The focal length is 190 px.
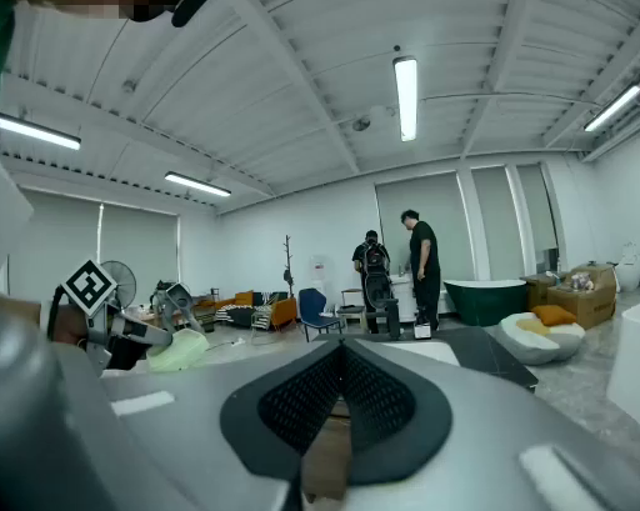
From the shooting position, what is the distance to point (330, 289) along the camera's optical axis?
3.478 meters

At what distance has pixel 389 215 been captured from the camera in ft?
10.450

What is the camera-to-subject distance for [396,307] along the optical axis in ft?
2.564

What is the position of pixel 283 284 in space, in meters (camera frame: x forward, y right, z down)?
(3.885, -0.763, 0.593)

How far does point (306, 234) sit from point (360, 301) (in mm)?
1667

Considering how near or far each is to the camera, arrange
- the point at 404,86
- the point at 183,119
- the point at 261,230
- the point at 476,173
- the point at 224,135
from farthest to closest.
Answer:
1. the point at 261,230
2. the point at 476,173
3. the point at 224,135
4. the point at 183,119
5. the point at 404,86

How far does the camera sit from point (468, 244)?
265.2 cm

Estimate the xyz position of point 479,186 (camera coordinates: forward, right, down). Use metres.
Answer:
(2.513, 2.764, -1.195)

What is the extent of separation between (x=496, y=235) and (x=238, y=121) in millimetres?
4189

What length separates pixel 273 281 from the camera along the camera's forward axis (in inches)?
156.77

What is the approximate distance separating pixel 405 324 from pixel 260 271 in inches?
120.75

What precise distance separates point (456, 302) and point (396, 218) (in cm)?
172.4

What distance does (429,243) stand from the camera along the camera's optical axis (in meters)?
1.958

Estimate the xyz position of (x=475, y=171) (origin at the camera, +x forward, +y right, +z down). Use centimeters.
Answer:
(252.8, 274.2, -148.7)

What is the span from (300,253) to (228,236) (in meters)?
2.081

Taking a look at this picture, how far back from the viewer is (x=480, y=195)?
2512 millimetres

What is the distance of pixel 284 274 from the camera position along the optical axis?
10.441 feet

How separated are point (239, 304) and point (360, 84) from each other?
4393 millimetres

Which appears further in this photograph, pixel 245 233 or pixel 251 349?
pixel 245 233

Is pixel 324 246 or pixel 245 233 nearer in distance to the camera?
pixel 324 246

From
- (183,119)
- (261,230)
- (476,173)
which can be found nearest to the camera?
(183,119)

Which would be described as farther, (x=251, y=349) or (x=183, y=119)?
(x=251, y=349)

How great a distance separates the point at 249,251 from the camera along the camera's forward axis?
4.222 metres
